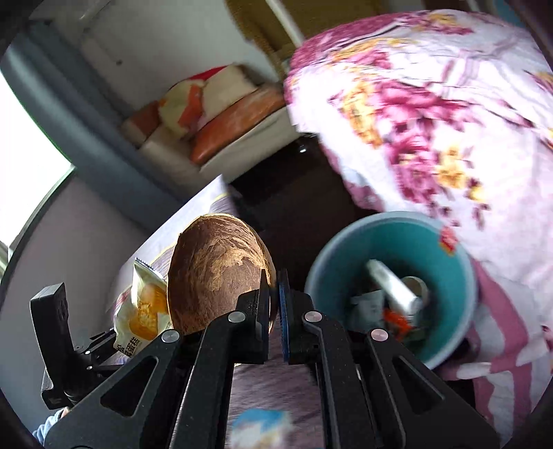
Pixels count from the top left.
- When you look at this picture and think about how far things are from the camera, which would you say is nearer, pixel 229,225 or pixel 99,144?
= pixel 229,225
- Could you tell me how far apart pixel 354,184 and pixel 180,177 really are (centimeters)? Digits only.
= 95.5
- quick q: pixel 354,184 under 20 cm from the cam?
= No.
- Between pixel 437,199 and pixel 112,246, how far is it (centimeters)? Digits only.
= 107.3
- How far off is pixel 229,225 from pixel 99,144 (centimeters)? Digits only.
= 108.2
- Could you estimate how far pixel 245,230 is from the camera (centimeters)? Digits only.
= 13.3
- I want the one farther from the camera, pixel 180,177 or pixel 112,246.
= pixel 180,177
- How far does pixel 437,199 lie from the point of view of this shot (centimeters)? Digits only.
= 21.3
